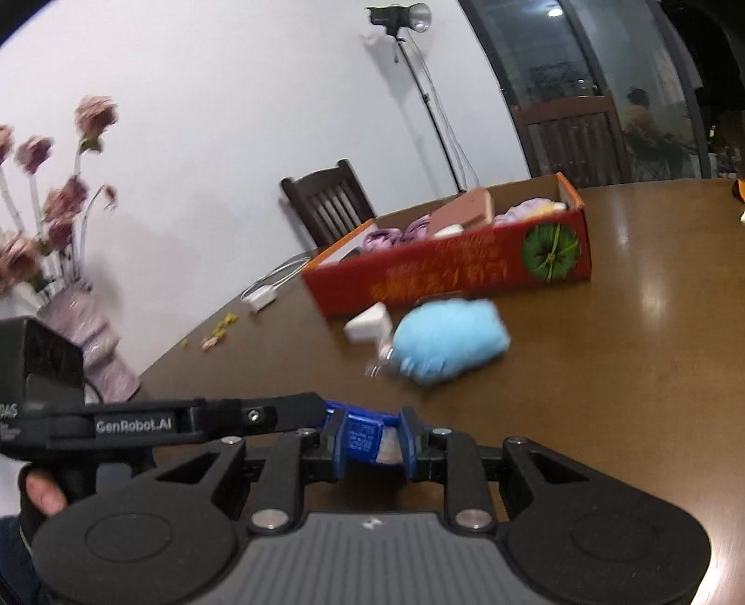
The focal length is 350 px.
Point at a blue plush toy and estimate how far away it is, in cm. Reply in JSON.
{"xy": [450, 340], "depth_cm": 23.7}
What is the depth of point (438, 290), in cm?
35.7
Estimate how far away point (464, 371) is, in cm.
25.0
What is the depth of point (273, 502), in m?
0.062
